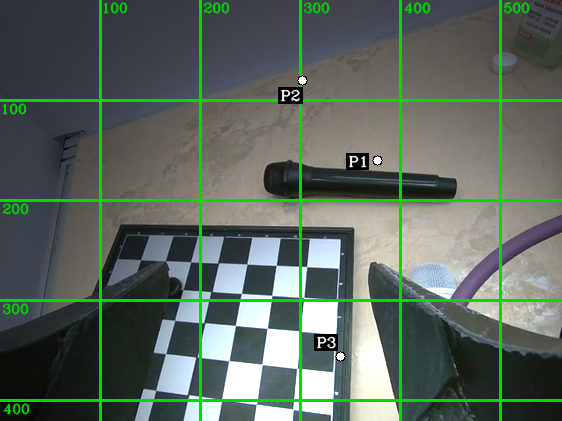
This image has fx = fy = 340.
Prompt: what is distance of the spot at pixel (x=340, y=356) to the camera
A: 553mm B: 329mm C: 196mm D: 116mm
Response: B

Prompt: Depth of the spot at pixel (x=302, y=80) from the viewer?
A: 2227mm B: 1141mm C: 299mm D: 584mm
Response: D

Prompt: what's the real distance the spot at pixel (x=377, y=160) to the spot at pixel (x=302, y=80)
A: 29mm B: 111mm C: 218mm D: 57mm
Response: C

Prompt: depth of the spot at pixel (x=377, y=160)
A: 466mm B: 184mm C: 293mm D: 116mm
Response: A

